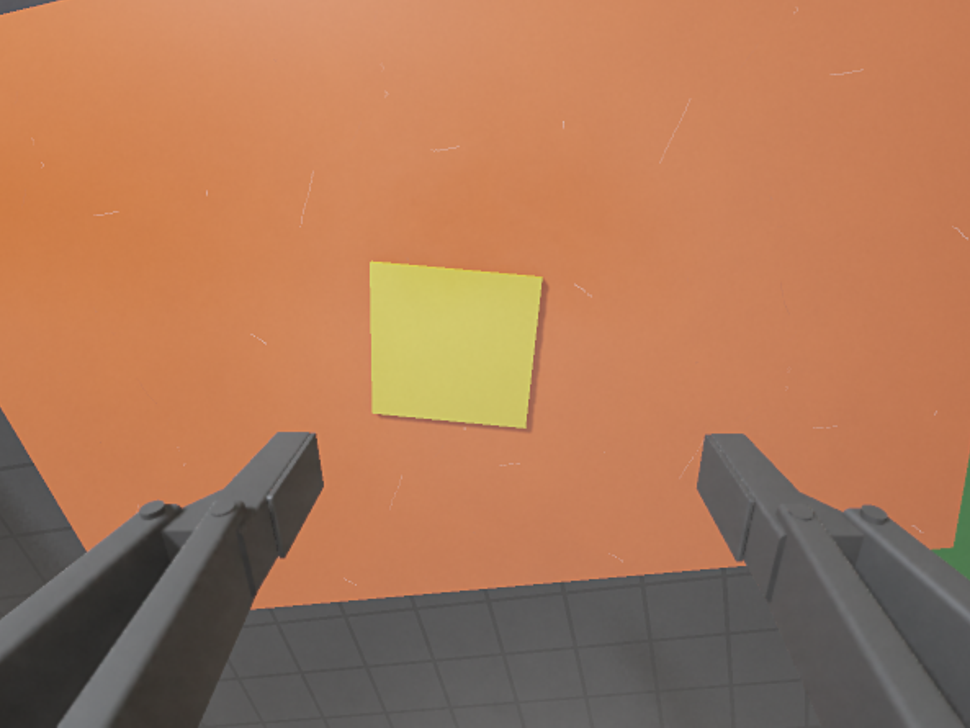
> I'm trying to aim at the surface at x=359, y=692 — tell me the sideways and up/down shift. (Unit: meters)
0.100 m to the left, then 0.261 m down.
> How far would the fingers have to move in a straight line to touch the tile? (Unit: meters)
Approx. 0.105 m.
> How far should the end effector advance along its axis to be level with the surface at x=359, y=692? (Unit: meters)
Approx. 0.110 m.
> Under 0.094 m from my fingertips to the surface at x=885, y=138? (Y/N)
N.
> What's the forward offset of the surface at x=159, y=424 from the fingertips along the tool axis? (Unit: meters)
Approx. 0.111 m.
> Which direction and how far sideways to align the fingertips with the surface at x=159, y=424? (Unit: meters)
0.186 m to the left.
